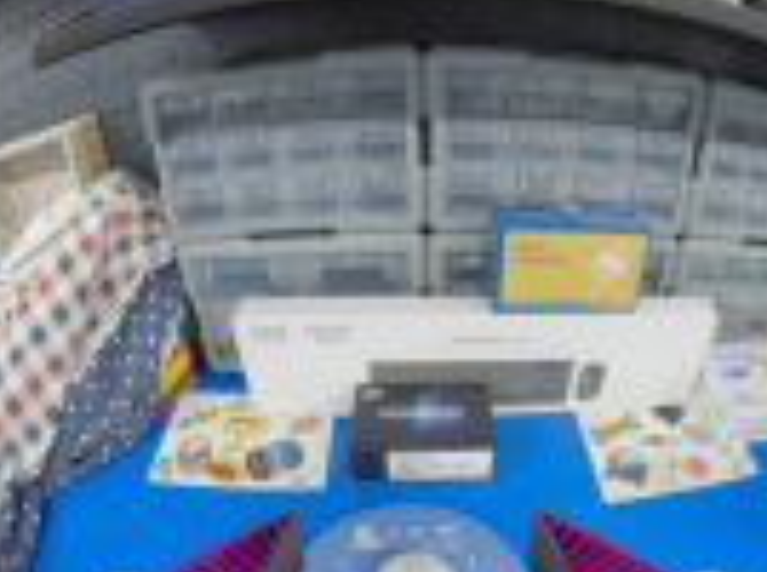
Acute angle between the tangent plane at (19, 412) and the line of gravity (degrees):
13°
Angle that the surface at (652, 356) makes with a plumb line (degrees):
1°
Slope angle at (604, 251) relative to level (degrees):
88°
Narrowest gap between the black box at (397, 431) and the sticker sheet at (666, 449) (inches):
4.5 in
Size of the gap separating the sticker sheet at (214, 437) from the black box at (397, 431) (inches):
1.4 in
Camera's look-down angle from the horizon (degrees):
31°
